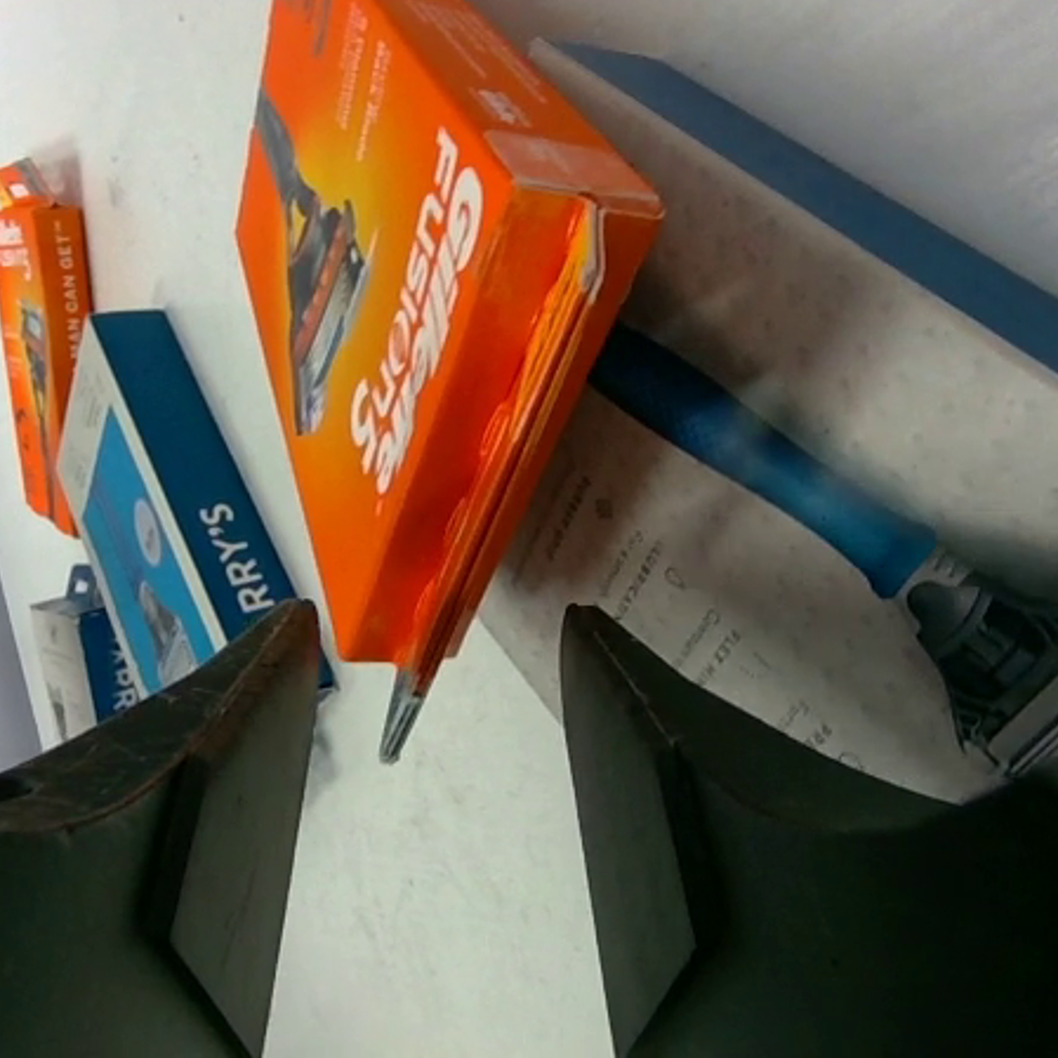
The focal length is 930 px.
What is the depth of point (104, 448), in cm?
40.3
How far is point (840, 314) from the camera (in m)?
0.129
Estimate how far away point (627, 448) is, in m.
0.163
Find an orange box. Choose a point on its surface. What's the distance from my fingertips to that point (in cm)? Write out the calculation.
Where the fingertips would meet: at (422, 606), depth ≈ 14.9 cm
Orange box: at (441, 234), depth ≈ 14.3 cm
Forward = object depth - fingertip depth = 14.3 - 14.9 = -0.6 cm
Right of the fingertips ≈ 0.3 cm
Down from the fingertips ≈ -5.8 cm
Straight-line distance = √(forward² + right² + down²) = √((-0.6)² + 0.3² + (-5.8)²) = 5.8 cm
